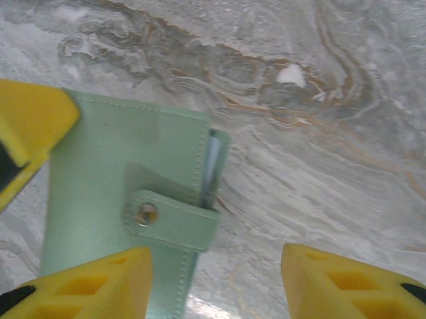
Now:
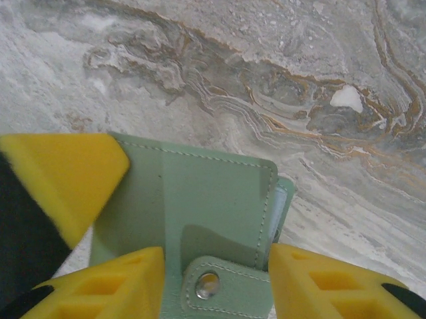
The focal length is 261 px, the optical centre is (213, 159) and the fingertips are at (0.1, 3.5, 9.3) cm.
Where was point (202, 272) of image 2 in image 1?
[140, 202]
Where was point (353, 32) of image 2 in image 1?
[297, 17]
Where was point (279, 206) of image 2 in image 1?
[214, 153]
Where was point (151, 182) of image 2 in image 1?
[98, 130]
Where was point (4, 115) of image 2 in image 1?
out of view
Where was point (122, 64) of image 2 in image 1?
[94, 52]
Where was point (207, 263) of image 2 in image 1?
[145, 196]
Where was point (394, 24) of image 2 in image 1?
[332, 8]
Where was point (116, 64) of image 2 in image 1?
[88, 52]
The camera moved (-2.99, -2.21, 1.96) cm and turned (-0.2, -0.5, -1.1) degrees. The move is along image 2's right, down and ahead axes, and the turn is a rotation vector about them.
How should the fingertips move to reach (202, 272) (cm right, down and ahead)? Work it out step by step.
In image 1: (140, 202)
Lens distortion: small
With the camera's turn undone = (140, 202) rotated by (0.2, 0.5, 1.1) degrees = (142, 200)
Disparity in y = 200 - 272 = -72 px
Pixels from centre = 200 - 159 = 41 px
Depth = (focal length * move down - pixels from centre * move ahead) / disparity = (261 * (-2.21) - 41 * 1.96) / (-72) = (-576.81 - 80.36) / (-72) = -657.17 / (-72) = 9.1 cm
Right of the camera = (x - centre x) * depth / focal length = (202 - 213) * 9.1 / 261 = -0.4 cm
Down from the camera = (y - centre y) * depth / focal length = (272 - 159) * 9.1 / 261 = 3.9 cm
Offset = (right, down, depth) - fingertips = (-0.4, 3.9, 9.1) - (0.1, 3.5, 9.3) = (-0.5, 0.4, -0.2) cm
Between the fingers? yes
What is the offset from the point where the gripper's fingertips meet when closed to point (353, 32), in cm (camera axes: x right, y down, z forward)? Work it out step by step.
In image 1: (297, 17)
Lens distortion: small
With the camera's turn undone = (297, 17) rotated by (0.2, 0.5, 1.1) degrees = (302, 17)
Disparity in x = 302 - 353 = -51 px
Pixels from centre = 302 - 213 = 89 px
Depth = (focal length * move right - pixels from centre * move ahead) / disparity = (261 * (-2.99) - 89 * 1.96) / (-51) = (-780.39 - 174.44) / (-51) = -954.83 / (-51) = 18.7 cm
Right of the camera: about 10.2 cm
Down from the camera: about -9.2 cm
Offset = (right, down, depth) - fingertips = (10.2, -9.2, 18.7) - (0.1, 3.5, 9.3) = (10.1, -12.7, 9.4) cm
Between the fingers? no
